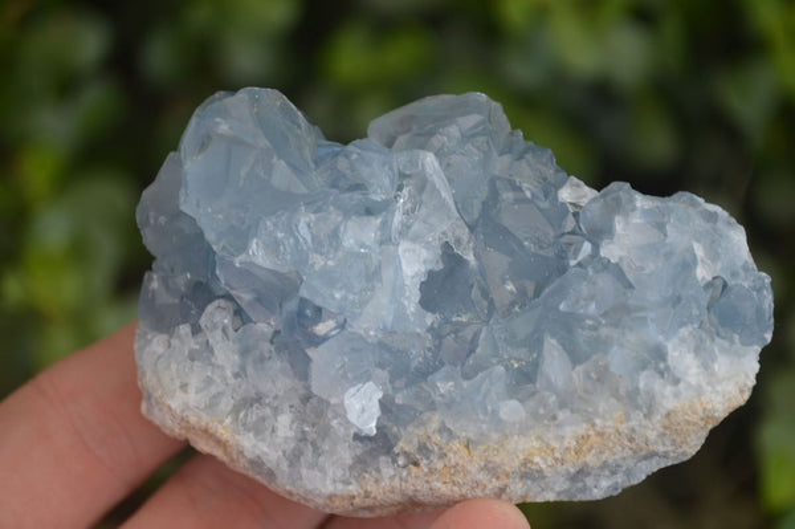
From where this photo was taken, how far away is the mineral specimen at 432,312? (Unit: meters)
about 0.222 meters

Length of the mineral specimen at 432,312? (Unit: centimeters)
about 9.7 centimeters

